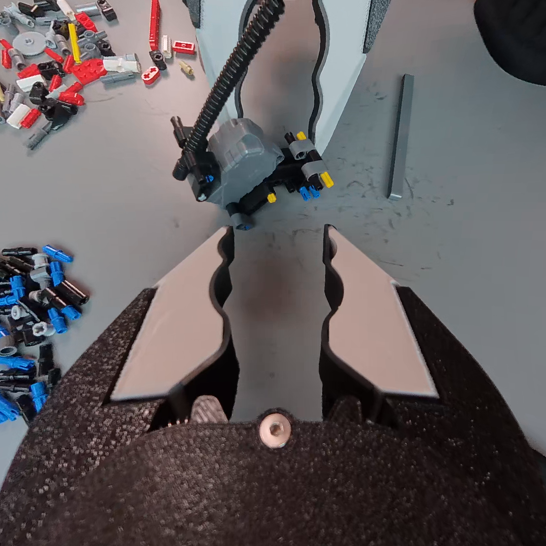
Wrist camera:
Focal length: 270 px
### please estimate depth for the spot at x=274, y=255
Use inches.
6.9

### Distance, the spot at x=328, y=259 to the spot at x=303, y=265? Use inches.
2.0

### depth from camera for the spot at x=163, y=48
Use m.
0.205

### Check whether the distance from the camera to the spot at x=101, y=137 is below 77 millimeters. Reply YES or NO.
NO.

